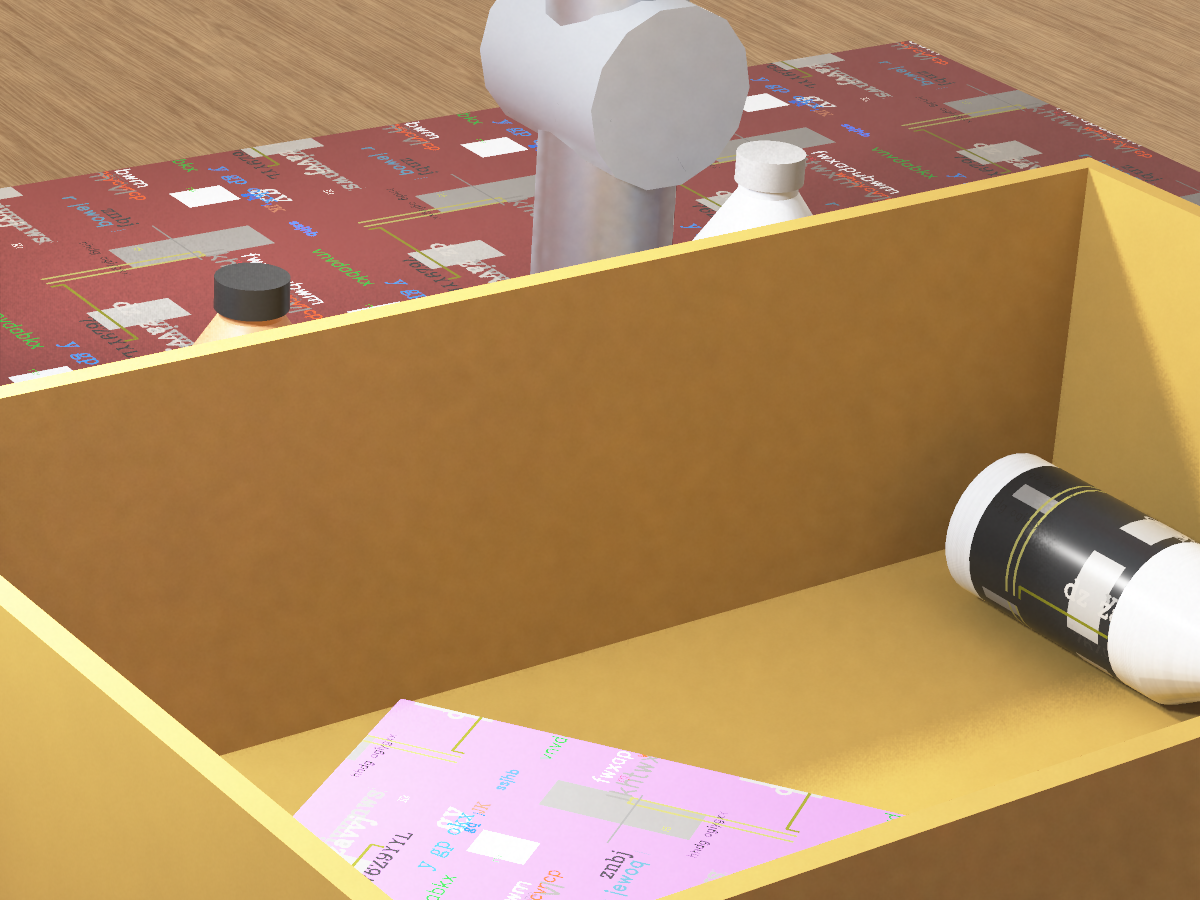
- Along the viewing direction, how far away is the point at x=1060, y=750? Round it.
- 1.4 m
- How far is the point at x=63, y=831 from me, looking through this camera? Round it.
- 1.1 m
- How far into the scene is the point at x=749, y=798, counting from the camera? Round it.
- 1.2 m
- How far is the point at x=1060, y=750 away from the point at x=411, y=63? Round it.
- 3.2 m
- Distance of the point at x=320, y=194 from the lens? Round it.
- 1.9 m
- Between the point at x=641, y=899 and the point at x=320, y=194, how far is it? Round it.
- 0.8 m
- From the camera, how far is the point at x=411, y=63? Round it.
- 4.5 m
